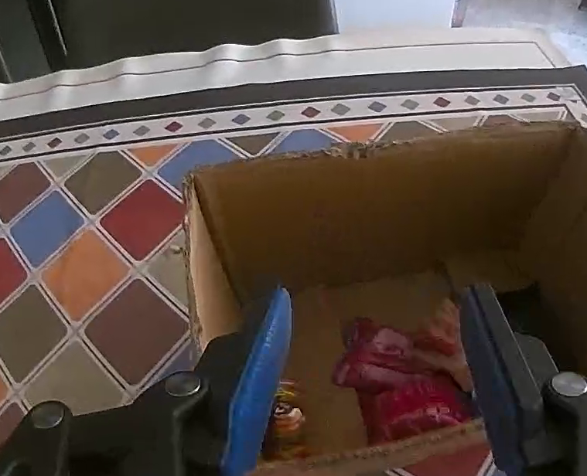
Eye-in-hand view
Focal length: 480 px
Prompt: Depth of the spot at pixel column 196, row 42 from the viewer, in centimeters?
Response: Somewhere near 57.8 centimeters.

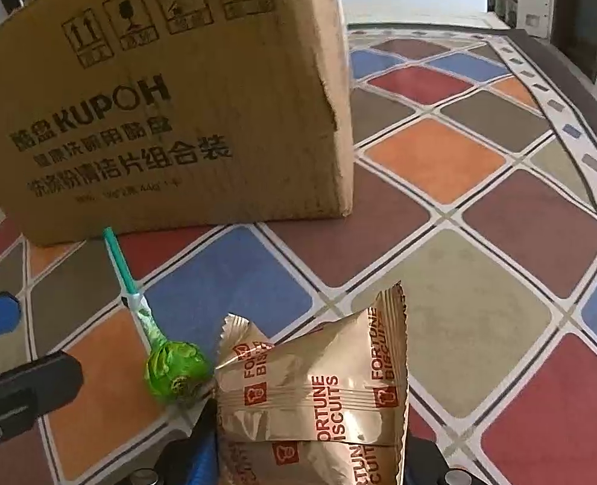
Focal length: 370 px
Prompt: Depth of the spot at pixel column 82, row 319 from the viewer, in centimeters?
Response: Somewhere near 17.7 centimeters.

